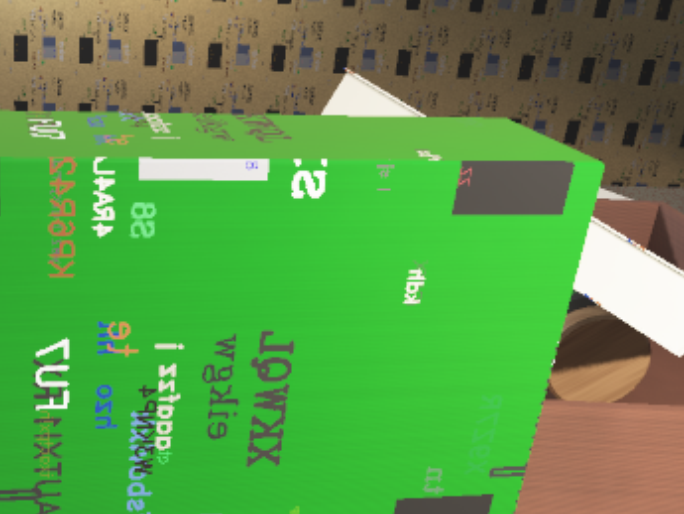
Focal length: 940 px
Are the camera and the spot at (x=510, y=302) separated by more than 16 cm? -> Yes.
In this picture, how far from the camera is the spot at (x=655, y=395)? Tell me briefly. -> The spot at (x=655, y=395) sits about 58.2 cm away.
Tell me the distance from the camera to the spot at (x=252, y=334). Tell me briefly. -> Its depth is about 24.1 cm.
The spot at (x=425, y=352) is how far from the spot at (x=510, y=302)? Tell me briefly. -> I get 2.6 cm.
